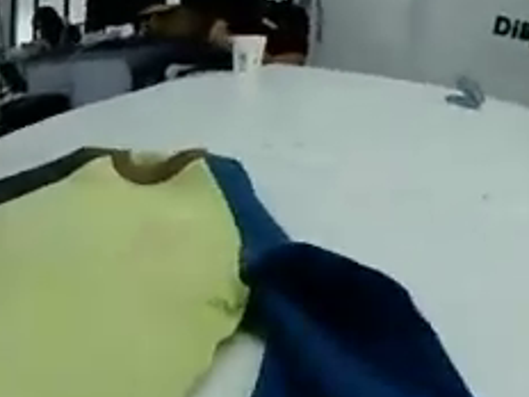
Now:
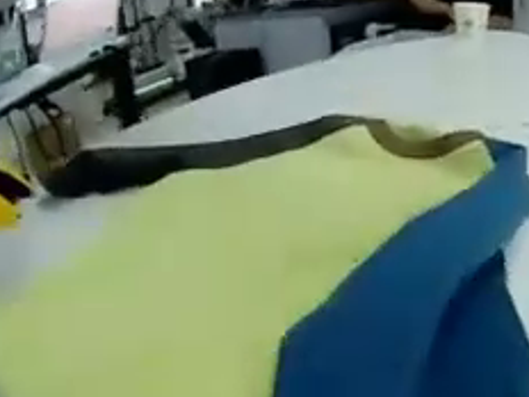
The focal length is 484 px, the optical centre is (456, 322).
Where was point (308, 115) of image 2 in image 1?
[66, 150]
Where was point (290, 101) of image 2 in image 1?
[64, 140]
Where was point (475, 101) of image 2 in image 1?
[227, 128]
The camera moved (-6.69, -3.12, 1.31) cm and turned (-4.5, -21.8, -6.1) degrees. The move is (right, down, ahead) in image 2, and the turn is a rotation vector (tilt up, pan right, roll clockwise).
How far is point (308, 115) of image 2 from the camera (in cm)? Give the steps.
In image 1: (66, 150)
Lens distortion: too large to triangulate
Depth ≈ 49.3 cm
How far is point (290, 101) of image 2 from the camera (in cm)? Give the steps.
In image 1: (64, 140)
Lens distortion: too large to triangulate
Depth ≈ 54.3 cm
